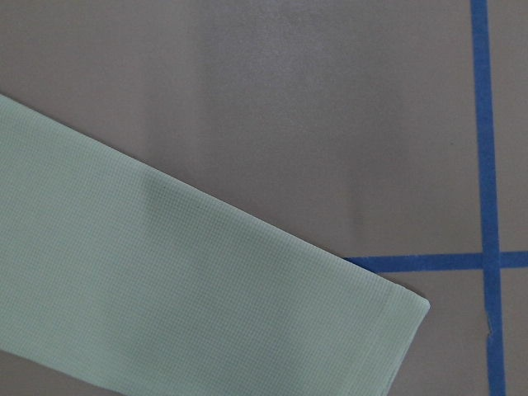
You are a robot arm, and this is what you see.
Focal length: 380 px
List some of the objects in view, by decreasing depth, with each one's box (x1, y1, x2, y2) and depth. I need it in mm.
- light green cloth: [0, 97, 429, 396], 241 mm
- blue tape: [471, 0, 506, 396], 232 mm
- blue tape: [345, 253, 483, 273], 231 mm

